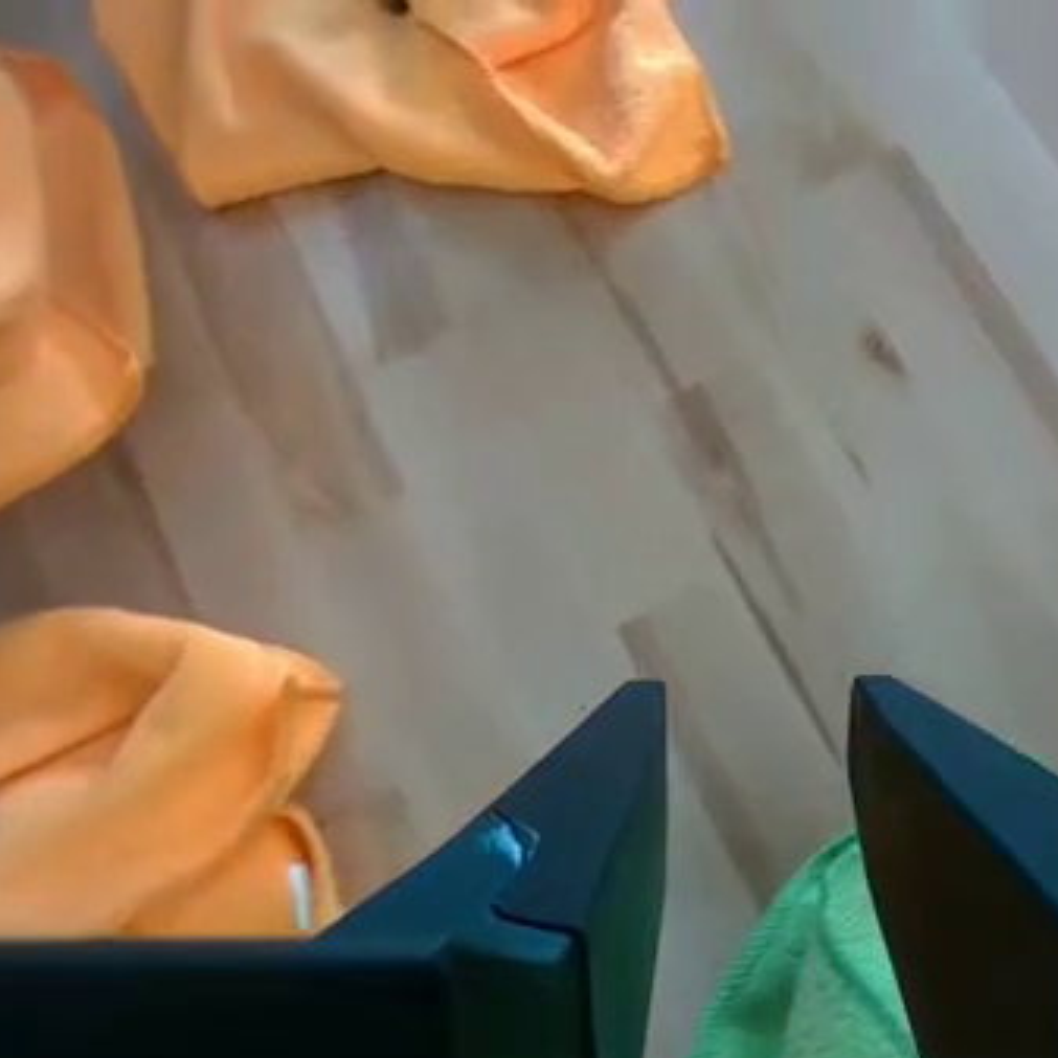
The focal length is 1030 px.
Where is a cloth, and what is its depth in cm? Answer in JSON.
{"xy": [525, 95], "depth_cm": 38.1}
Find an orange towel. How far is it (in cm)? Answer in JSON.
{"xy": [51, 802], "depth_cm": 30.5}
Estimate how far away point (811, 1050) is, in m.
0.197
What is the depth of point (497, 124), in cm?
37.5
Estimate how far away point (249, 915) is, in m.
0.311
